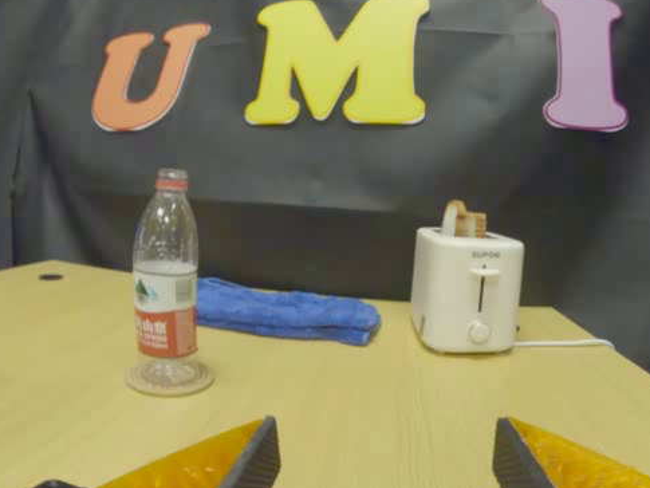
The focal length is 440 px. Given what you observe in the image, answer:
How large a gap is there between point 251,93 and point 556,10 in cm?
62.2

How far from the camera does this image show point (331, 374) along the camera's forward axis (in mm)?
464

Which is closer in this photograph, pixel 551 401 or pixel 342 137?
pixel 551 401

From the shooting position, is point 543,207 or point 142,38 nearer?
point 543,207

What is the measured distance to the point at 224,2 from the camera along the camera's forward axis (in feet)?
2.815

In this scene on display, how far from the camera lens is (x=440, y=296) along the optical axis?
51.7 centimetres

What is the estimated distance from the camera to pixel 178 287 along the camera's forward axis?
0.376m

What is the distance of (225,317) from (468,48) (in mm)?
644

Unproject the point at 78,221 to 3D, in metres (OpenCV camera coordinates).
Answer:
(-0.654, -0.061, 0.996)

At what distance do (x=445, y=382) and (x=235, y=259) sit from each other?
54.8 centimetres

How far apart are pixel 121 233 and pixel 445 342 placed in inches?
31.15

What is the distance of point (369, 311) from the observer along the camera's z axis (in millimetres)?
646

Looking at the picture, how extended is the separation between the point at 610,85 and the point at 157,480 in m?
0.781

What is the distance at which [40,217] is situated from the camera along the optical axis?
3.525ft

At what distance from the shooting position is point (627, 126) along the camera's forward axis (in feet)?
1.810

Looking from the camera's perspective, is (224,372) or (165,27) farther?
(165,27)

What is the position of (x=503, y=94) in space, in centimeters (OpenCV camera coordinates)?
(29.1, -28.7, 63.4)

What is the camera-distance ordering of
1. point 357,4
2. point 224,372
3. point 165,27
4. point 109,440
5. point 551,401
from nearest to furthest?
point 109,440 → point 551,401 → point 224,372 → point 357,4 → point 165,27

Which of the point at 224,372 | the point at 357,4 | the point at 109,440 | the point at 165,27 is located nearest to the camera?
the point at 109,440

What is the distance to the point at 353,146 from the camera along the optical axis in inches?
29.99

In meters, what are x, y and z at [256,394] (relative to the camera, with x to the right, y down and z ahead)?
(-0.073, 0.170, 0.405)

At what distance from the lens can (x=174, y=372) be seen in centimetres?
39.3

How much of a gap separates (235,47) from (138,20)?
1.276 feet
